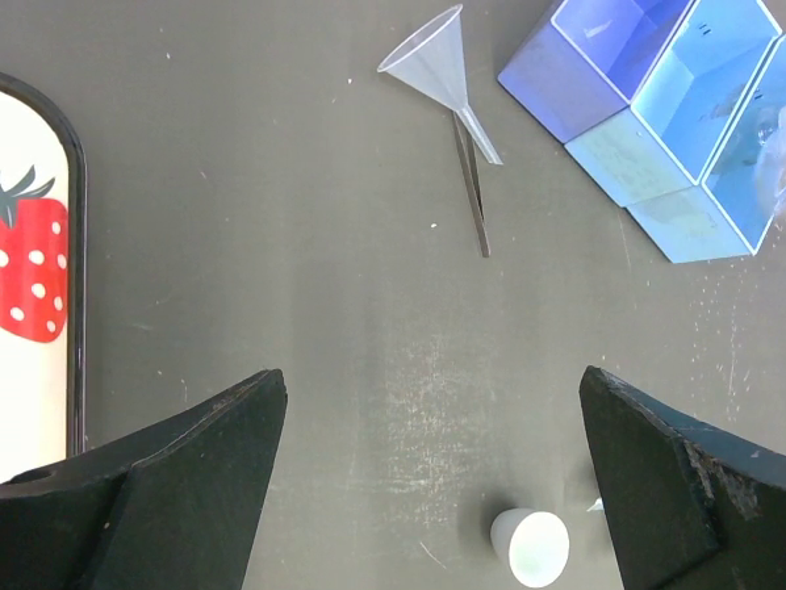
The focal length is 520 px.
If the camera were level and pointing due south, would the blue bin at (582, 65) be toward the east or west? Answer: west
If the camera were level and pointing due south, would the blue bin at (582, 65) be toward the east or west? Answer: west
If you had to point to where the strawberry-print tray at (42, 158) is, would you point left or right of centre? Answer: left
